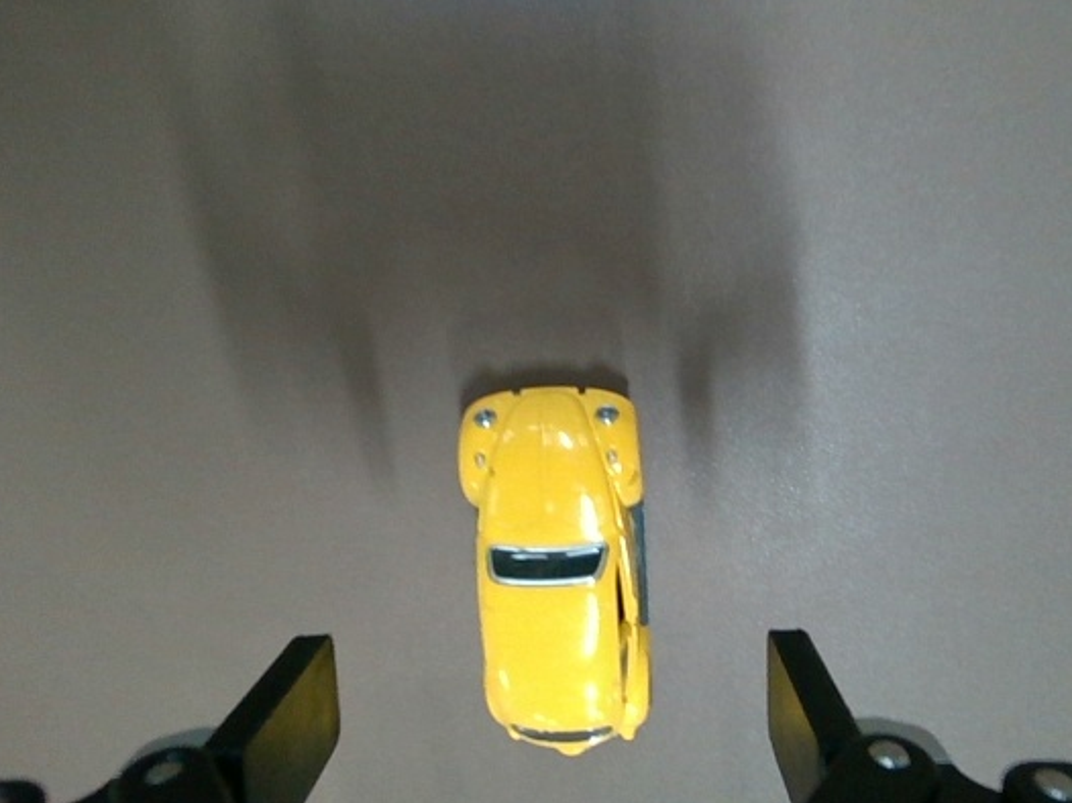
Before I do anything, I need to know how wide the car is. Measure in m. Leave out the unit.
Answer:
0.040
